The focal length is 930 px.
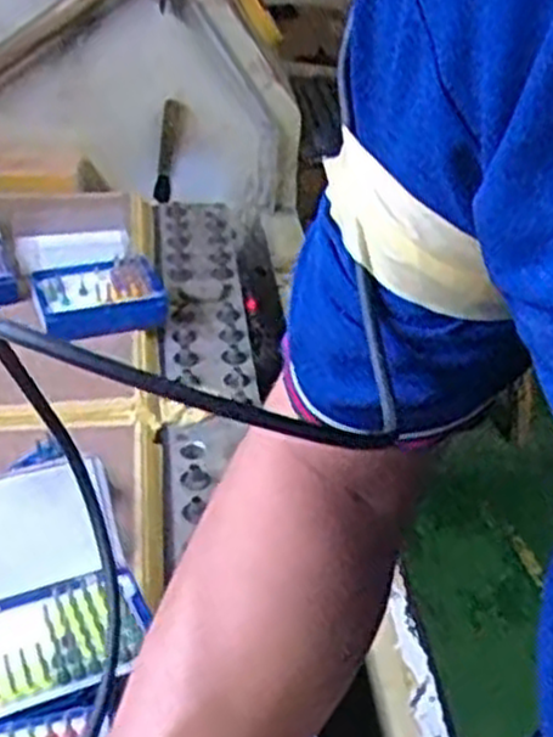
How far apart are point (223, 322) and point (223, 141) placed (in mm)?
378

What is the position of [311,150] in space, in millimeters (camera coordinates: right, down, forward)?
(46, -279, 1211)

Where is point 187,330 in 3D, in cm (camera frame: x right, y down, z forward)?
(-8.1, -3.5, 85.9)

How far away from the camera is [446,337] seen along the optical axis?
31.2cm

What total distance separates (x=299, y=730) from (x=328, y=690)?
0.79 inches

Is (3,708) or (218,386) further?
(218,386)

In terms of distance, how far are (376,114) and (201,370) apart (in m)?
0.534

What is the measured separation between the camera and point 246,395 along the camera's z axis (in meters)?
0.790

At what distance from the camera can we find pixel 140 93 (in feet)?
3.674

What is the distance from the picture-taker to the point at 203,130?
3.826ft

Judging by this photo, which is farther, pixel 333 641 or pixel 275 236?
pixel 275 236

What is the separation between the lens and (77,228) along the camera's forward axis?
97.4 cm

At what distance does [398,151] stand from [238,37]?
86.6 cm

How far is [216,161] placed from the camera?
118.1cm

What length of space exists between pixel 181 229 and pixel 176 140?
0.181m

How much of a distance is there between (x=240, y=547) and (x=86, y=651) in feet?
0.613

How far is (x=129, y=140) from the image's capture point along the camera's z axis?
3.847 ft

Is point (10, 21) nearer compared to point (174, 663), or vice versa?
point (174, 663)

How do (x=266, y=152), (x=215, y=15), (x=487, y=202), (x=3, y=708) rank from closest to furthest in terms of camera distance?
(x=487, y=202) → (x=3, y=708) → (x=215, y=15) → (x=266, y=152)

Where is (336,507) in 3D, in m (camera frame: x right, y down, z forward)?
(0.025, 0.057, 0.382)

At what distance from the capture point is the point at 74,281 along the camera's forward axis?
844 millimetres

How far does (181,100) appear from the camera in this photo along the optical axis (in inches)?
44.99

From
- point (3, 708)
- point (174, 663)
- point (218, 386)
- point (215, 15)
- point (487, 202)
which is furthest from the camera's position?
point (215, 15)
